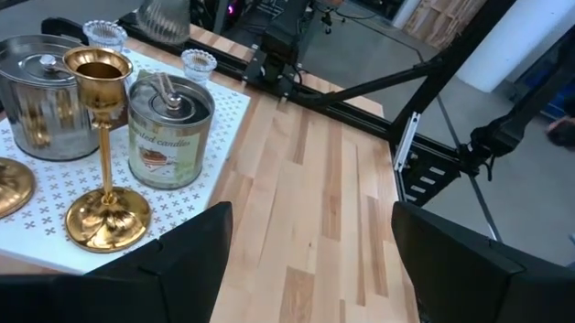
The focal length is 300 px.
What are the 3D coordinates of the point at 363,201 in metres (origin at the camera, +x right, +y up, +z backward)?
(0.163, -0.087, -0.639)

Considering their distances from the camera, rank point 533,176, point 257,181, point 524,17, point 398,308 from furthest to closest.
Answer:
1. point 524,17
2. point 533,176
3. point 257,181
4. point 398,308

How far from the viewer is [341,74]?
10.249 ft

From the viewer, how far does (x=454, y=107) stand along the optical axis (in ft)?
12.343

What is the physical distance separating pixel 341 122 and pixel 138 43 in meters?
0.551

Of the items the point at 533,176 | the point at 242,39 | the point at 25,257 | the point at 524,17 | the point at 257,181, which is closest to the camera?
the point at 25,257

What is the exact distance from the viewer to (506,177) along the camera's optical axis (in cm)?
278.9

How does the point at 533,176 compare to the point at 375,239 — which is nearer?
the point at 375,239

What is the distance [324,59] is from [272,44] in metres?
2.711

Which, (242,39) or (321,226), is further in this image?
(242,39)

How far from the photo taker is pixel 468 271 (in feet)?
0.223

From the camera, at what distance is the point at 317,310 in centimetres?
43.0

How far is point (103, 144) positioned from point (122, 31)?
0.194 m

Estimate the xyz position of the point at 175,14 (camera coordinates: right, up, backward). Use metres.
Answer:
(-0.146, 0.191, -0.385)

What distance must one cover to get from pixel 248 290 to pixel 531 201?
3165mm

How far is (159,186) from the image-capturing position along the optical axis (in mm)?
308

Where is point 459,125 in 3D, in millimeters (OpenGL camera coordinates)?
(1975, 410, -3391)

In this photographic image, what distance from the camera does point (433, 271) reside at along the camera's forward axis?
0.081 meters

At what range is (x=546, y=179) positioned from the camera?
306.4 cm

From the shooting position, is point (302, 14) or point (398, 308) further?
point (302, 14)

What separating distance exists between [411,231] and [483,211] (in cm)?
263.6

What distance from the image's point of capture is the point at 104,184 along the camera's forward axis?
0.239 metres

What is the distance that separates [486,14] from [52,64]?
2.372ft
